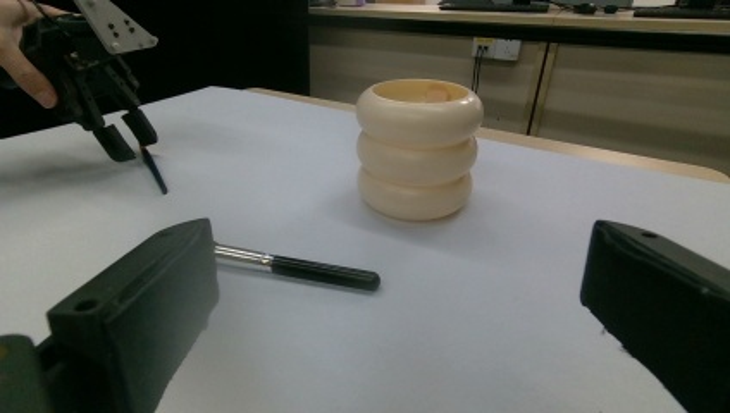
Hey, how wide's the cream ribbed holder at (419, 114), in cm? The cream ribbed holder at (419, 114): about 9.4 cm.
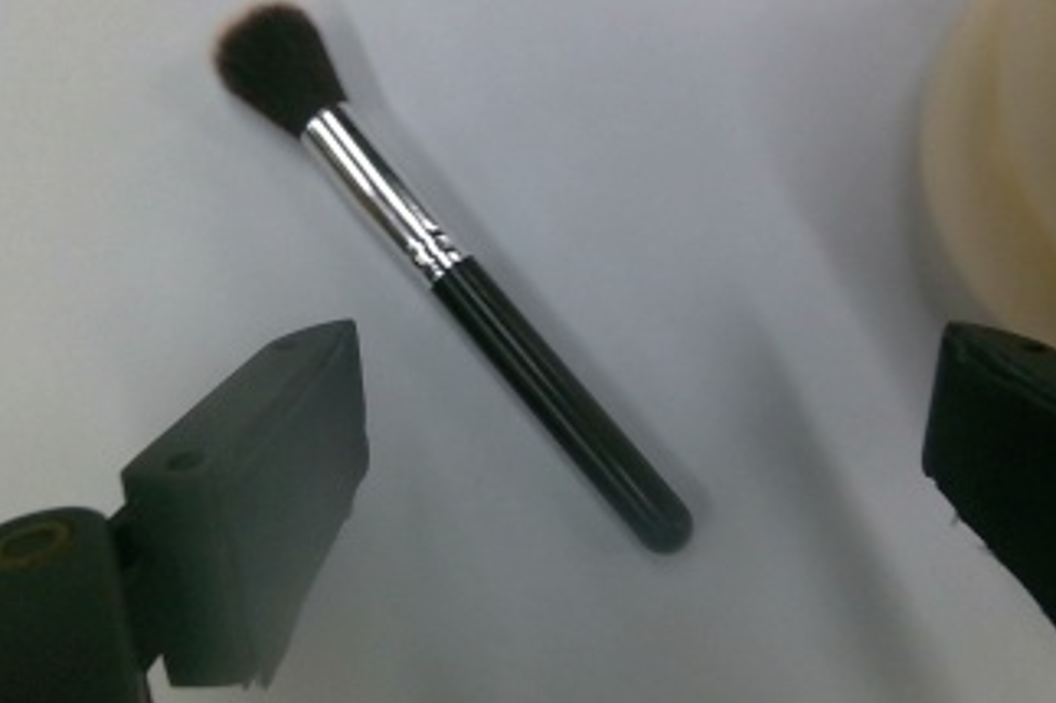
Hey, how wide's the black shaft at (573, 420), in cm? The black shaft at (573, 420): about 1.1 cm.
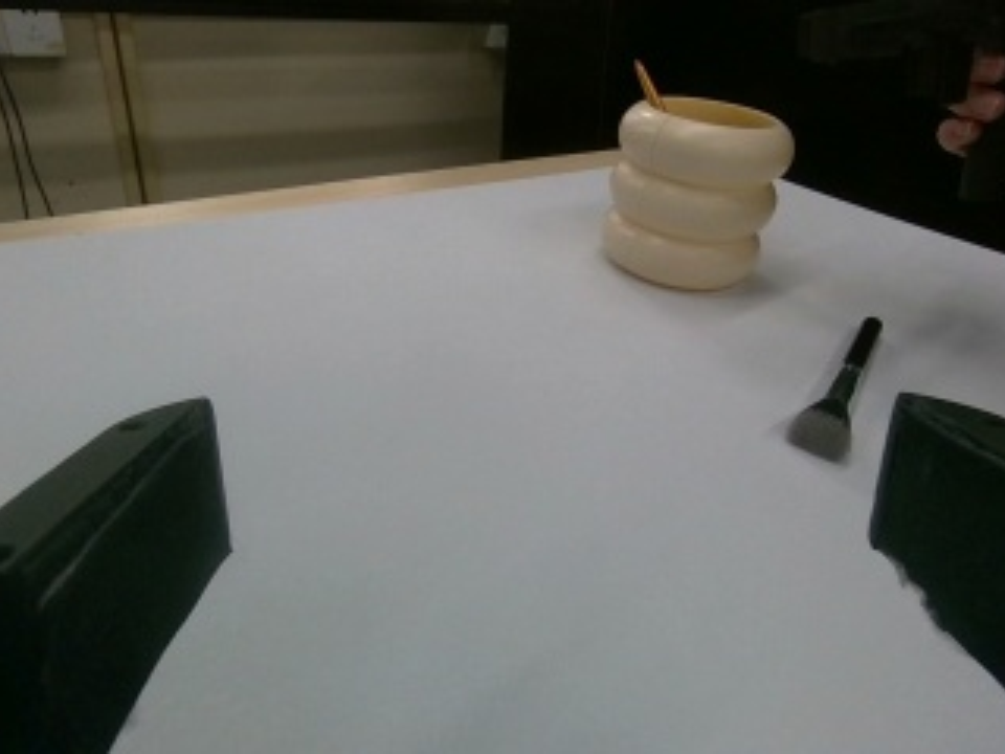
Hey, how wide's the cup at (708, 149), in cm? The cup at (708, 149): about 9.8 cm.
